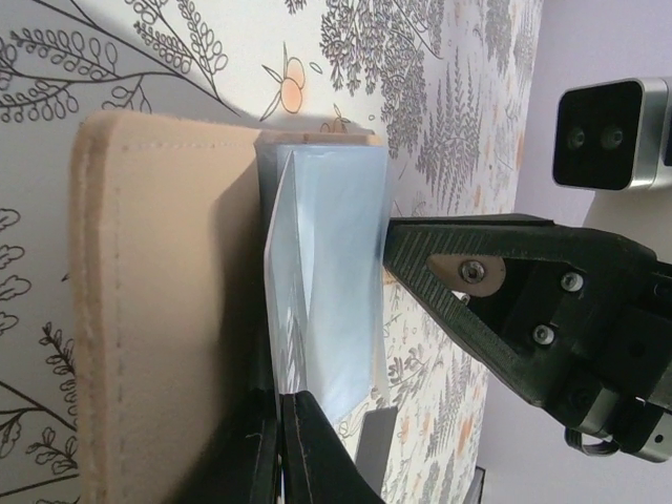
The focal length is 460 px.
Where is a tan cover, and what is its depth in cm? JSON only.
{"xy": [167, 236], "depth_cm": 7.6}
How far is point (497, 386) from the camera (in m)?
0.654
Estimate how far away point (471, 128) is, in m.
0.318
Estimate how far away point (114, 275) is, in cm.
6.7
